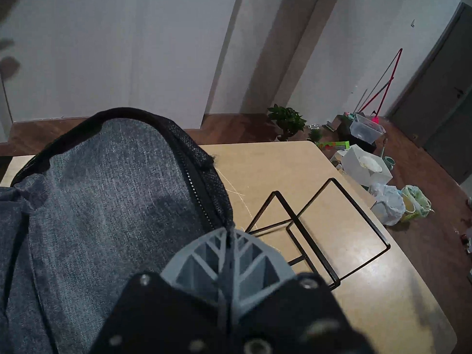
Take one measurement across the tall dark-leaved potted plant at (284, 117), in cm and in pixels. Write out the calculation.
Physical size ~ 31.0 cm
Edge pixels: (275, 103), (295, 134)
Size in pixels = sqrt((295 - 275)**2 + (134 - 103)**2) = 37 px
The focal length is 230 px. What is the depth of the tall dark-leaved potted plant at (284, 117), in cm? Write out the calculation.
Distance = focal length * physical size / size in pixels = 230 * 31.0 / 37 = 192.7 cm
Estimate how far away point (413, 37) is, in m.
2.497
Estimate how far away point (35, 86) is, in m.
1.234
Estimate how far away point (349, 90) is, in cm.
235.7
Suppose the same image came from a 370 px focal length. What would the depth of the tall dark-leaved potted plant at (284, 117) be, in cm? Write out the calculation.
Distance = focal length * physical size / size in pixels = 370 * 31.0 / 37 = 310.0 cm
